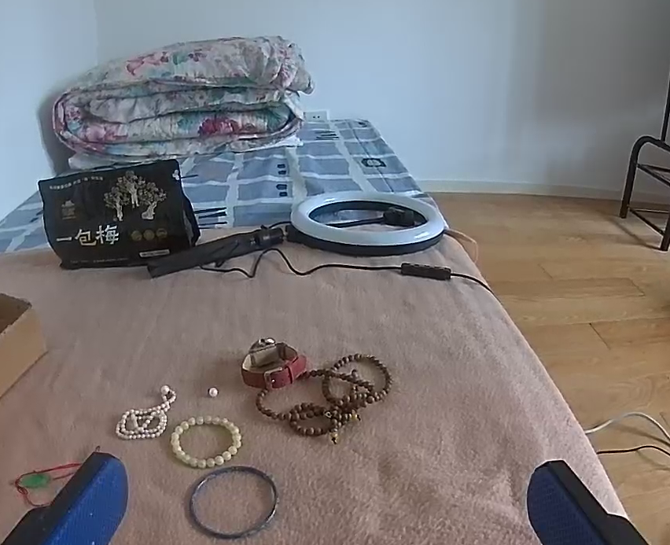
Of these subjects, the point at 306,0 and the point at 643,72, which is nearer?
the point at 306,0

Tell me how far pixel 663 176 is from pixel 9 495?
209.4 centimetres

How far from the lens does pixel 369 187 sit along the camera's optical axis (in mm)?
1053

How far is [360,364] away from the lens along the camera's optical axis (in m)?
0.489

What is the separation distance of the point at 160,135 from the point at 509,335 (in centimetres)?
111.0

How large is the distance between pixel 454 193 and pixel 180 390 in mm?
1716

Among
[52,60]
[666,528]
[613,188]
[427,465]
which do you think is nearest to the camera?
[427,465]

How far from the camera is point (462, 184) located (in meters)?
1.970

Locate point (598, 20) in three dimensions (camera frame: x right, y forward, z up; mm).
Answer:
(1110, 1635, 1093)

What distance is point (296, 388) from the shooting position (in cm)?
45.8

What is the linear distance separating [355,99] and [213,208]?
1034 mm

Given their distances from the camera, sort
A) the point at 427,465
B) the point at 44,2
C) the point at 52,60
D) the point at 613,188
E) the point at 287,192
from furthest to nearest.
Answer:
the point at 613,188, the point at 52,60, the point at 44,2, the point at 287,192, the point at 427,465

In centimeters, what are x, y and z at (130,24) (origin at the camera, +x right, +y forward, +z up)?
(-75.1, 152.7, 94.5)

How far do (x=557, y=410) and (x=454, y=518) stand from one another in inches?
7.06

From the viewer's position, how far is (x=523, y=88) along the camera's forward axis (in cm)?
178.2

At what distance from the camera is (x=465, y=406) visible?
0.435m

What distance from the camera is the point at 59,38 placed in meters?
1.242

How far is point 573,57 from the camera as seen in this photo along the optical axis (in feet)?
5.634

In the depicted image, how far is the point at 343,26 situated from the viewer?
1.630m

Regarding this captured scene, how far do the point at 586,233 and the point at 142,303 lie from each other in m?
1.600

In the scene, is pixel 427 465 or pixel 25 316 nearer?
pixel 427 465

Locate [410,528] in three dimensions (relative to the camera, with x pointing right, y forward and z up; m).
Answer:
(0.056, 0.316, -0.186)
